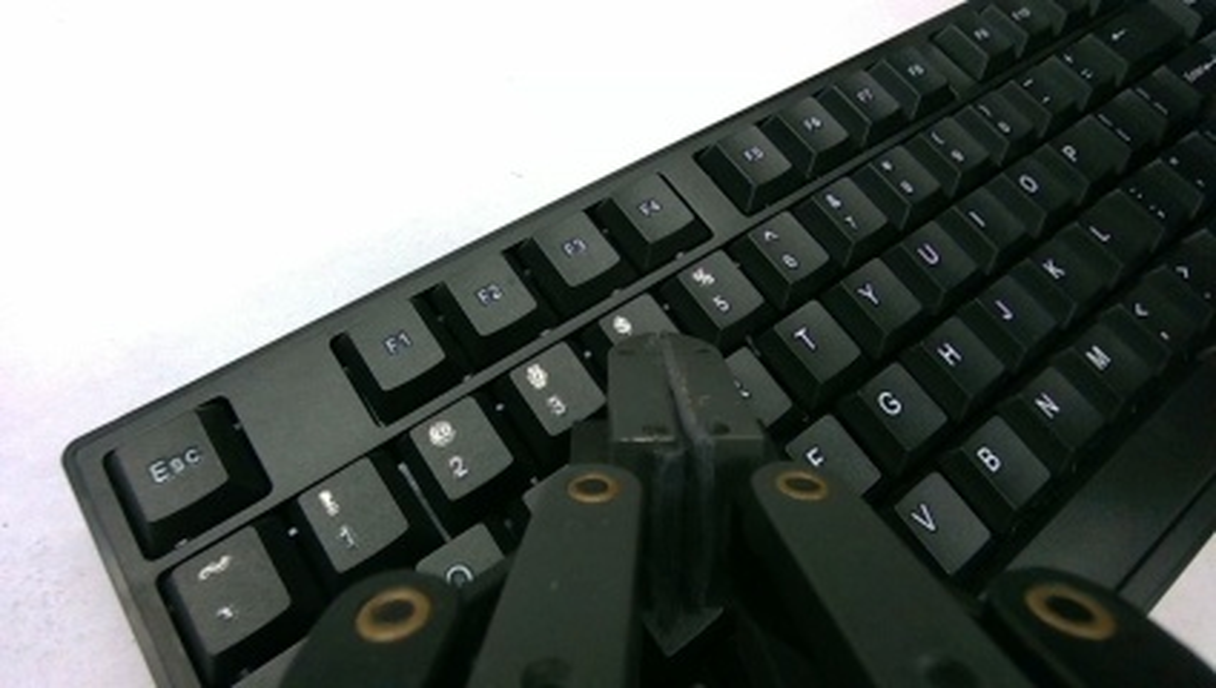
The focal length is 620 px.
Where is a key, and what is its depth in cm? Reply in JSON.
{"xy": [184, 468], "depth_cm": 9.5}
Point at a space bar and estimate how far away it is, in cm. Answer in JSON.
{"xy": [1096, 543], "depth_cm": 11.2}
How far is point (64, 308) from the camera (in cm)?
12.6
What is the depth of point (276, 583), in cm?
9.1
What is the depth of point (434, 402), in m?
0.11
